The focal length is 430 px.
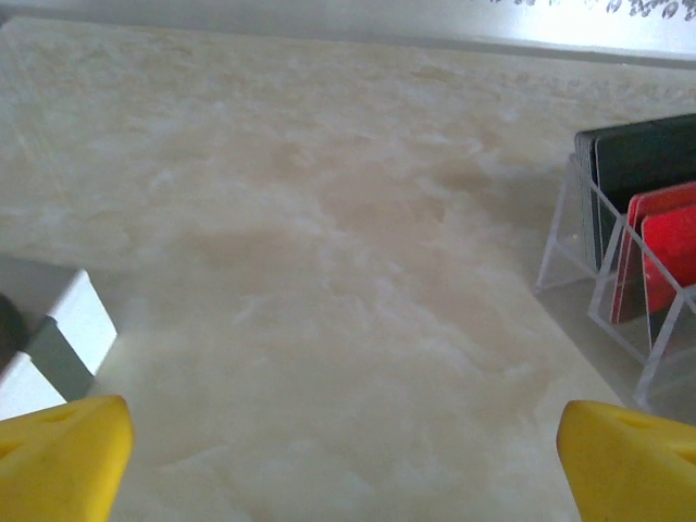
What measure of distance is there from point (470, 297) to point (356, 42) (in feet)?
0.978

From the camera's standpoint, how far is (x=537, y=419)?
0.165 m

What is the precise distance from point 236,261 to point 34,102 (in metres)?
0.202

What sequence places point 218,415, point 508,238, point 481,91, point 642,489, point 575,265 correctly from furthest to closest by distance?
point 481,91 > point 508,238 > point 575,265 > point 218,415 > point 642,489

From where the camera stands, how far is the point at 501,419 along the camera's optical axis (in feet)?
0.536

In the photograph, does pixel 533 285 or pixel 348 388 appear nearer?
pixel 348 388

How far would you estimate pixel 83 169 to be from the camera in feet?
0.789

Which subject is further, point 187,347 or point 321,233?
point 321,233

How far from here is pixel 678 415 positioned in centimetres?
16.2

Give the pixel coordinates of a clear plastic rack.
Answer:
(566, 233)

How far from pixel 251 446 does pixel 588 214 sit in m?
0.157

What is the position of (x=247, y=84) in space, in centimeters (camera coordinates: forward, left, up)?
(32.4, 7.1, 13.7)

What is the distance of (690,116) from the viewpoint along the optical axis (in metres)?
0.189

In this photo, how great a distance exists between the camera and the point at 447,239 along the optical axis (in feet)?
0.749

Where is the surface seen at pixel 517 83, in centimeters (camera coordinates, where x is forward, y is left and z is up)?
(36.9, -15.3, 15.8)

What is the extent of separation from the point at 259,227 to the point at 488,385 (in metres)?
0.132

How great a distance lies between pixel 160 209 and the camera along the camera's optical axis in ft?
0.735

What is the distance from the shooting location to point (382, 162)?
0.887ft
